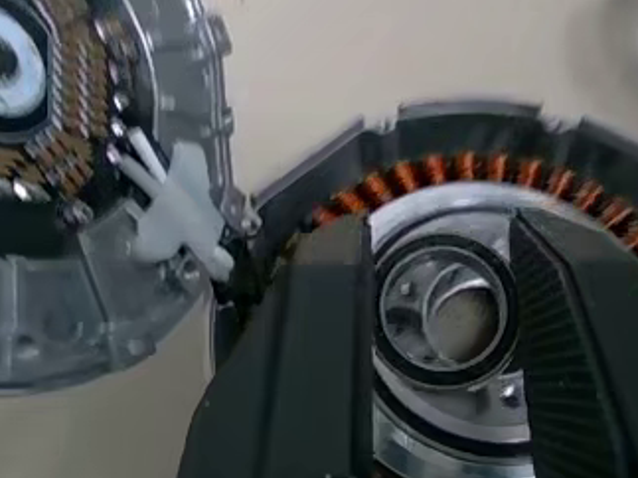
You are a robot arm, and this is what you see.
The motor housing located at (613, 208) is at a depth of 14 cm.
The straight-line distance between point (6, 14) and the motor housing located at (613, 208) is 11 cm.
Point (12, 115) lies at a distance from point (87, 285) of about 3 cm.
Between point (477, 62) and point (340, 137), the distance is 7 cm.
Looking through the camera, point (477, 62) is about 20 cm away.
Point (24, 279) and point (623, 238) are 10 cm apart.
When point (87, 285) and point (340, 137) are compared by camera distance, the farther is point (340, 137).
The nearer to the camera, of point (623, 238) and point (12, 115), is point (12, 115).
